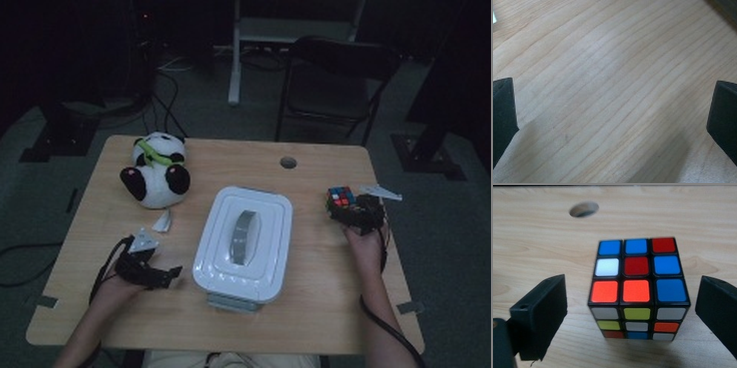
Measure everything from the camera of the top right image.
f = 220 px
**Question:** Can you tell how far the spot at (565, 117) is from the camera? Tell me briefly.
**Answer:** Around 0.110 metres.

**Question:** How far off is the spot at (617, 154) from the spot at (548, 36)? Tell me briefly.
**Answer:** roughly 0.077 metres

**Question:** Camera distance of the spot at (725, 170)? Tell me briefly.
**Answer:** Approximately 0.113 metres.

